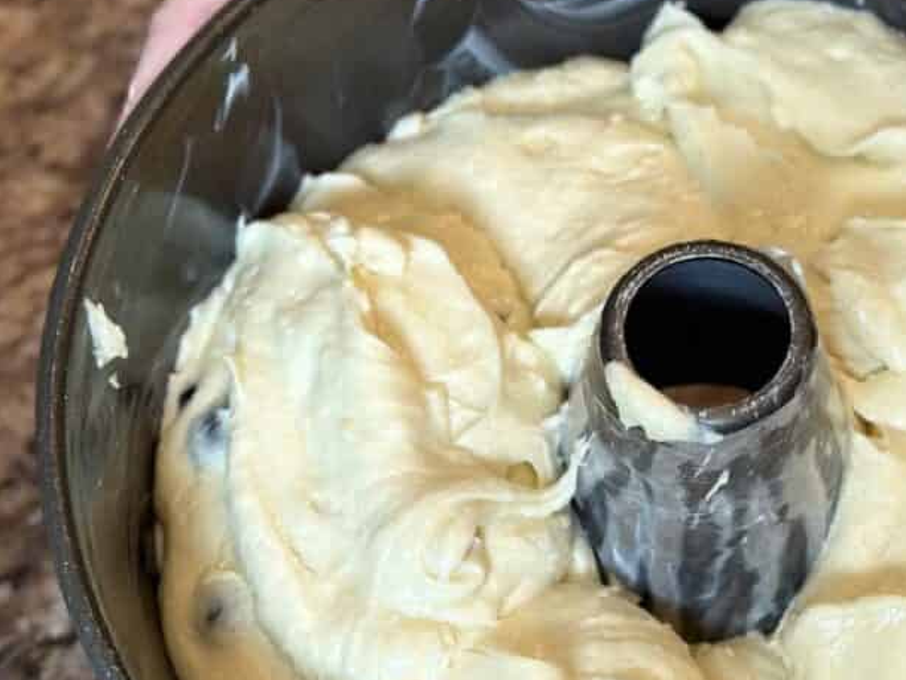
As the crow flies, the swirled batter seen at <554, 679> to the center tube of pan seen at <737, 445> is 0.056 meters.
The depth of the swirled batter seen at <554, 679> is 0.499 meters.
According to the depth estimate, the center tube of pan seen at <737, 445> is 0.496 meters from the camera.
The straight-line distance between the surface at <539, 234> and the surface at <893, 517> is 0.099 meters.
